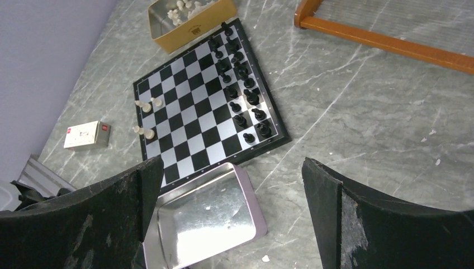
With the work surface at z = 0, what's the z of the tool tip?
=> About 24.0 cm
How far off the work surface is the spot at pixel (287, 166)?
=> About 0.0 cm
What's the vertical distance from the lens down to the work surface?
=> About 37.4 cm
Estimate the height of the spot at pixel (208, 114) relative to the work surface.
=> About 1.7 cm
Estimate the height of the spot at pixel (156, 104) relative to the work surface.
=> About 2.1 cm
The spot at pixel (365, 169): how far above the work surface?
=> About 0.0 cm
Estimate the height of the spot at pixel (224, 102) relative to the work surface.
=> About 1.7 cm
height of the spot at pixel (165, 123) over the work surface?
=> About 1.7 cm
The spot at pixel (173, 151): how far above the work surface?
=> About 1.7 cm
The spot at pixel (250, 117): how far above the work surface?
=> About 1.7 cm
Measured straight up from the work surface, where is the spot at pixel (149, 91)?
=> About 1.7 cm
